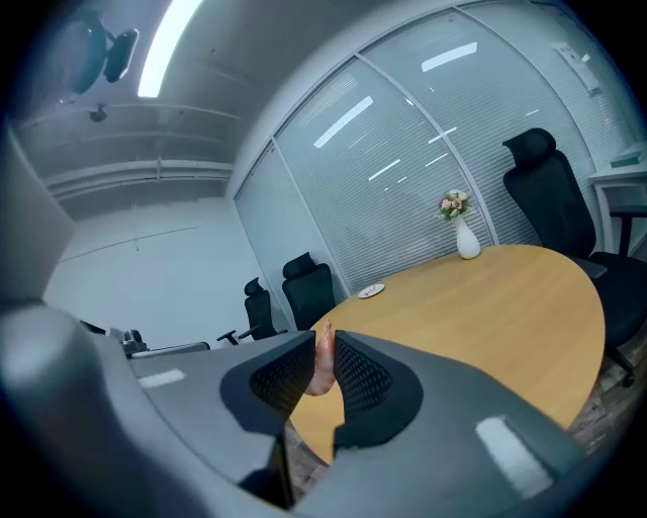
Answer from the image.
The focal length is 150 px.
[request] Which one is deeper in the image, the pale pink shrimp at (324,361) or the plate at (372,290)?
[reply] That would be the plate.
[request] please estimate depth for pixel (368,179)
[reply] About 93.1 cm.
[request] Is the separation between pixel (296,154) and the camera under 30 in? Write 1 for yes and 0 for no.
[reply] 0
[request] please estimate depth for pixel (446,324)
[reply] Looks like 29.2 cm.
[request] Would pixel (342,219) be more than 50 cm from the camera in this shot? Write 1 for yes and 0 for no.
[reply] 1
